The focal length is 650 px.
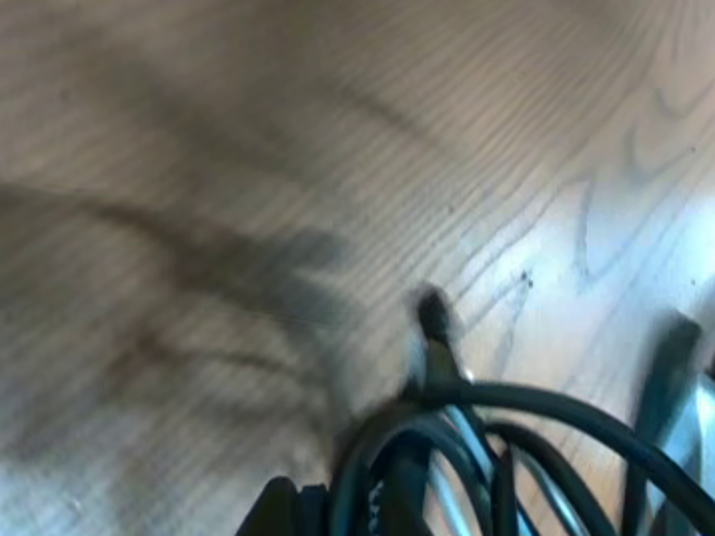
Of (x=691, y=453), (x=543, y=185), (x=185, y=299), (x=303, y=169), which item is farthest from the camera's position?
(x=691, y=453)

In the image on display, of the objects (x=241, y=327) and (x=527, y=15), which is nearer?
(x=241, y=327)

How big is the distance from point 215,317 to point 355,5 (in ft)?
0.394

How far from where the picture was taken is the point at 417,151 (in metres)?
0.240

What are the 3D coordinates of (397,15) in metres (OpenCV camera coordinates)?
(0.014, -0.091, 0.238)

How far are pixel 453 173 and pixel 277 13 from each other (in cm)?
9.5

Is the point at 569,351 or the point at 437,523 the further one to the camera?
the point at 569,351

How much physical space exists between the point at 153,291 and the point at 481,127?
6.57 inches

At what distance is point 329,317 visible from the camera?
0.200m

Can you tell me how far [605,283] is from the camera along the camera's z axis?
13.92 inches

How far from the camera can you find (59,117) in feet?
0.472

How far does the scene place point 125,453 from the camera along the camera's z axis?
148 millimetres

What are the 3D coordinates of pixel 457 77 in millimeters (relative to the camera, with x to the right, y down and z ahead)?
(40, -76, 264)

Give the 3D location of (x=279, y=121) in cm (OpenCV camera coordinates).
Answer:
(-2.3, -4.3, 19.2)

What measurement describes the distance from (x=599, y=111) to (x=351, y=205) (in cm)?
21.5

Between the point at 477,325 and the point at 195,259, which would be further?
the point at 477,325

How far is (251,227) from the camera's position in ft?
0.594

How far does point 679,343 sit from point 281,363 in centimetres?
34.2

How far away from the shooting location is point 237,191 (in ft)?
0.586

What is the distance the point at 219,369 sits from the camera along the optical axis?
169 mm

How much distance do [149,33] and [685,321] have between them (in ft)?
1.333

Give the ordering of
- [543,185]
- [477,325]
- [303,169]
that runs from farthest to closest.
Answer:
[543,185]
[477,325]
[303,169]

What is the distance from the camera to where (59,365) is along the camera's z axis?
13.9 cm
